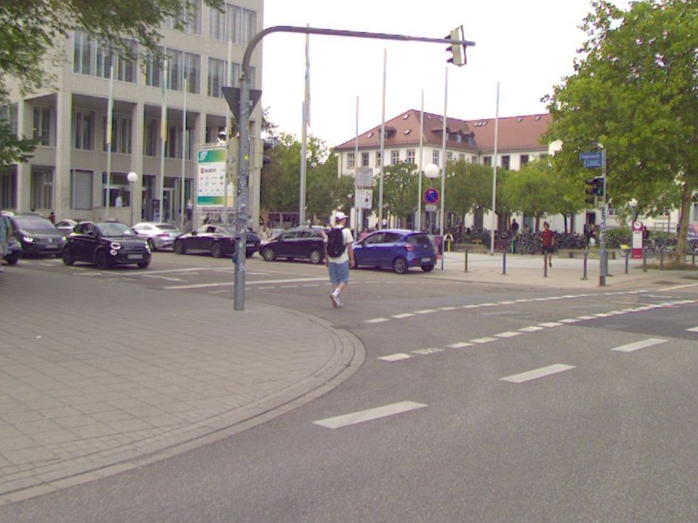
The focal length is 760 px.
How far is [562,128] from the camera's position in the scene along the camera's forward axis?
97.9 feet

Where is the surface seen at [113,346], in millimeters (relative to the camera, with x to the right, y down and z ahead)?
(-2780, 965, 8877)

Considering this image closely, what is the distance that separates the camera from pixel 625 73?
28.9 metres

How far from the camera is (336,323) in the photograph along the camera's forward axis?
1256cm

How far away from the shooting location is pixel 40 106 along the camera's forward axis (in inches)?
2032

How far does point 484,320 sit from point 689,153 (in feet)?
58.0

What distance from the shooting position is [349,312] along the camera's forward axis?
45.9 ft

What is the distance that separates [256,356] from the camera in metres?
8.87

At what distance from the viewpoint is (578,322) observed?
12705 millimetres

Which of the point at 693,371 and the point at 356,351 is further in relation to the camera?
the point at 356,351

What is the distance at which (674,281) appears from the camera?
23.6 m

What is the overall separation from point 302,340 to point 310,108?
2387cm

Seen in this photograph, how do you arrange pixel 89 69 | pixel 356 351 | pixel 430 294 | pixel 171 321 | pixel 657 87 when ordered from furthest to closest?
pixel 89 69 → pixel 657 87 → pixel 430 294 → pixel 171 321 → pixel 356 351

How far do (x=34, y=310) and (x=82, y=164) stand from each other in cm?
4481

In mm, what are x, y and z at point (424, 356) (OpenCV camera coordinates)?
(914, 1122, 9428)

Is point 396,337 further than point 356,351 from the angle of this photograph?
Yes

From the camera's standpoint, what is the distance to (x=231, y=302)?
49.9 ft

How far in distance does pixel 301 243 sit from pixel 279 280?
400 inches

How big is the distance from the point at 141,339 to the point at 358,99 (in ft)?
145

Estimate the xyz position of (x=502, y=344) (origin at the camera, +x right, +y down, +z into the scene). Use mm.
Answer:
(2080, 1083, 10476)

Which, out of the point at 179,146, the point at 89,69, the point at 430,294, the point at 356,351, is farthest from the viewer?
the point at 179,146

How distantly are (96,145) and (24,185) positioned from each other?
6203 millimetres

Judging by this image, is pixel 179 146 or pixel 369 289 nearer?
pixel 369 289
